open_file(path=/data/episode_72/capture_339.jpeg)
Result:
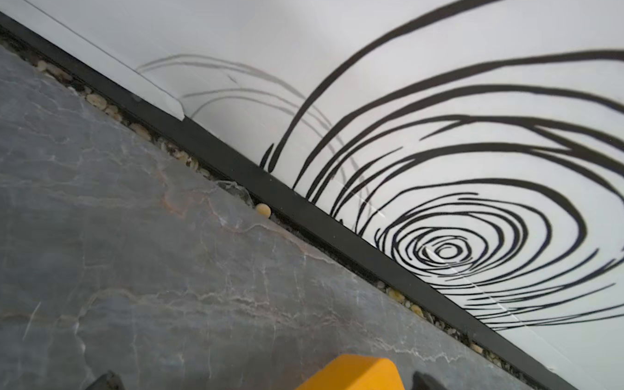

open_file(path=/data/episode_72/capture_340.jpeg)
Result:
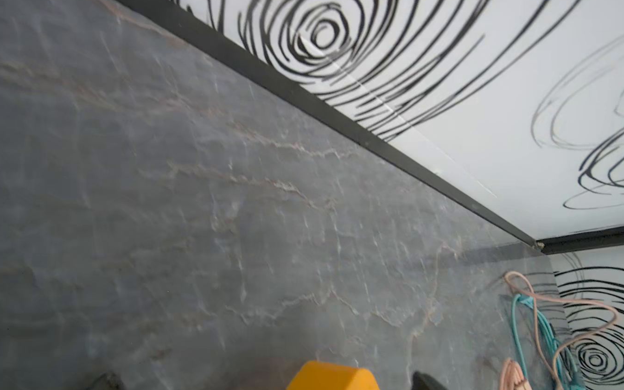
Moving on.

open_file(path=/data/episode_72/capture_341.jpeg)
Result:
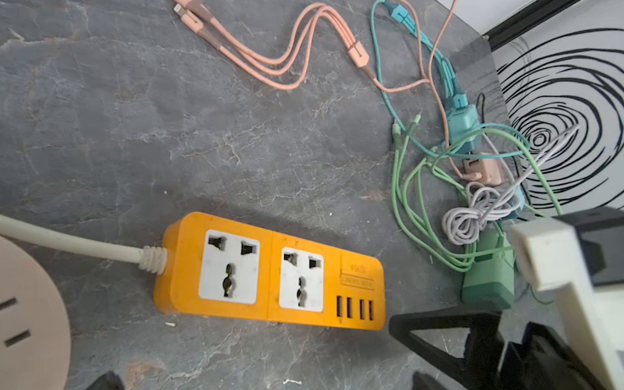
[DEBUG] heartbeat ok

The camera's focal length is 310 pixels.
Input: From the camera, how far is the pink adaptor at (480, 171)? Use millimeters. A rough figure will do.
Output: 441
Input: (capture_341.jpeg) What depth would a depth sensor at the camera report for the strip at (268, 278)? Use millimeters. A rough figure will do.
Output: 176
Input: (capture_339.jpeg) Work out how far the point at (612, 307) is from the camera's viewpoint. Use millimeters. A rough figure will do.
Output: 285
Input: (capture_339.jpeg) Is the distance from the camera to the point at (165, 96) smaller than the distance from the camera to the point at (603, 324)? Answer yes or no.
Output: yes
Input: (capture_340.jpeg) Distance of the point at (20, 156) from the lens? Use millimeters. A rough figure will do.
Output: 84
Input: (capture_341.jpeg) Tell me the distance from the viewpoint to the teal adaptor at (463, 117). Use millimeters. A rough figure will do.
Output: 416
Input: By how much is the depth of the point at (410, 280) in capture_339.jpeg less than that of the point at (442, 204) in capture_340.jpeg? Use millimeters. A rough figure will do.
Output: 70
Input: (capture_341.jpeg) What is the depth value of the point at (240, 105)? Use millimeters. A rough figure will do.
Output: 233
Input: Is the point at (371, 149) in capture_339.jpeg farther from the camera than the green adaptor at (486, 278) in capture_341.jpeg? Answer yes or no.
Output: no
